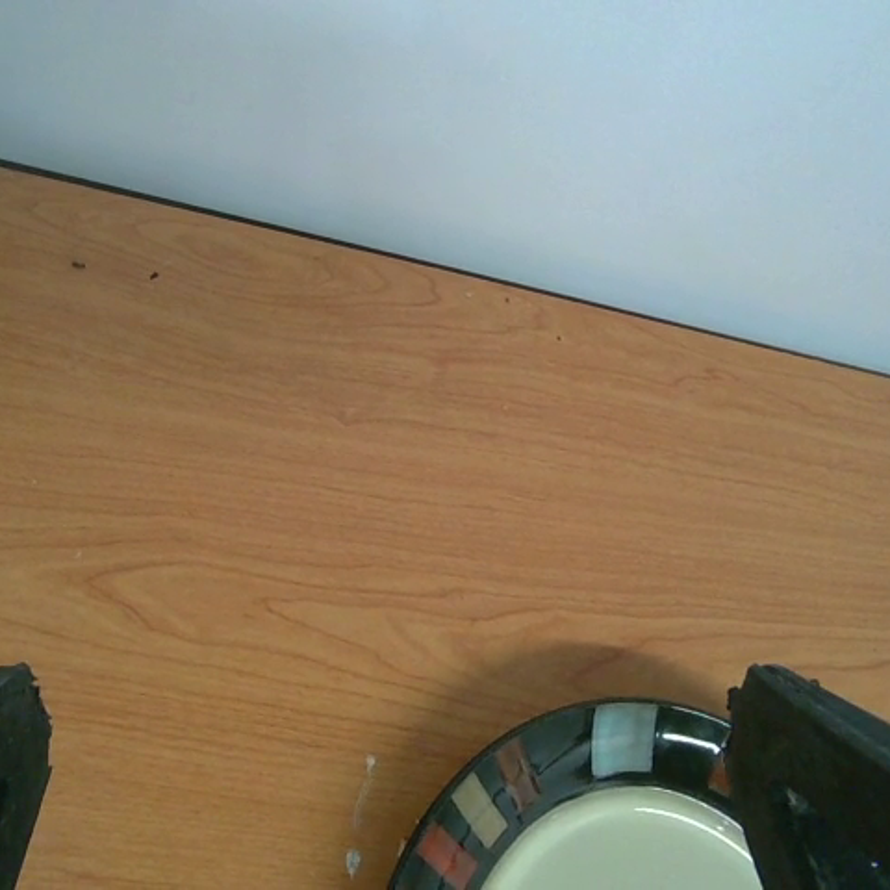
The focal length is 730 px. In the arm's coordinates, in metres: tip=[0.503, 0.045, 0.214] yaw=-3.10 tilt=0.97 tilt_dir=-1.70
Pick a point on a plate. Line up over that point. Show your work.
Plate: pixel (601, 796)
Where the gripper would land: (260, 803)
Error right in the picture ≈ 0.128 m
Error up in the picture ≈ 0.004 m
Picture right, in the arm's axes = (cos(yaw), sin(yaw)) = (cos(-3.10), sin(-3.10)) = (-0.999, -0.042)
Picture up, in the arm's axes = (-sin(yaw), cos(yaw)) = (0.042, -0.999)
Move = error right · picture right + error up · picture up = 0.128 · (-0.999, -0.042) + 0.004 · (0.042, -0.999) = (-0.128, -0.009) m
Goal = tip + move = (0.503, 0.045) + (-0.128, -0.009) = (0.375, 0.036) m
Length of the move = √((-0.128)² + (-0.009)²) = 0.128 m
Lined up before the move (within 0.02 m)? 0.128 ≥ 0.02, so no
